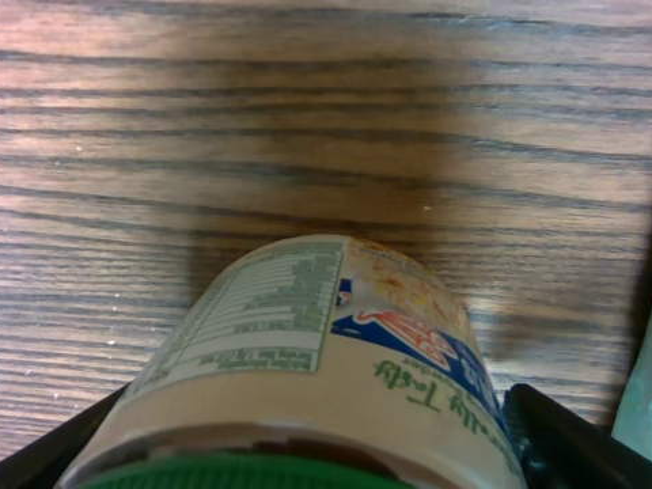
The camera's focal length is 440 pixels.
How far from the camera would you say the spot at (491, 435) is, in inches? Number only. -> 2.4
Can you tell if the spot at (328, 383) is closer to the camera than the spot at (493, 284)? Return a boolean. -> true
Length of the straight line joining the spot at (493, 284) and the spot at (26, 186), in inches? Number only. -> 4.3
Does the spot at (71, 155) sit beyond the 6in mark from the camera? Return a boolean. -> false
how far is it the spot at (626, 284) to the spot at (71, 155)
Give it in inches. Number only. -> 5.0
